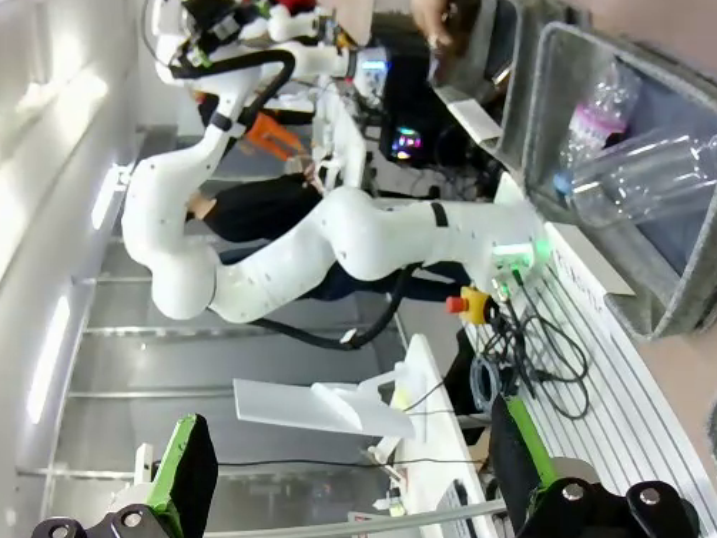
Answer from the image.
(1) From the camera, how far is the point at (454, 308)?
A: 243.0cm
B: 114.1cm
C: 517.7cm
D: 1102.9cm
Solution: B
(2) From the camera, how far is the point at (590, 505)?
A: 9.3cm
B: 15.5cm
Solution: A
(3) From the camera, how far is the point at (39, 350)?
A: 269.8cm
B: 86.2cm
C: 152.5cm
Solution: A
(4) From the camera, how far is the point at (466, 229)?
A: 48.1cm
B: 95.6cm
Solution: B
(5) From the camera, how far is the point at (17, 244)?
A: 253.0cm
B: 83.1cm
C: 441.5cm
D: 144.9cm
Solution: A
(6) From the camera, how far is the point at (392, 400)?
A: 279.8cm
B: 1231.3cm
C: 133.4cm
D: 587.0cm
Solution: C
(7) What's the length of the vector from the point at (590, 505) to the point at (17, 244)?
A: 618.8cm
B: 315.4cm
Solution: B
(8) Compute the depth of the point at (369, 230) in camera coordinates.
A: 149.1cm
B: 88.8cm
C: 52.8cm
Solution: B
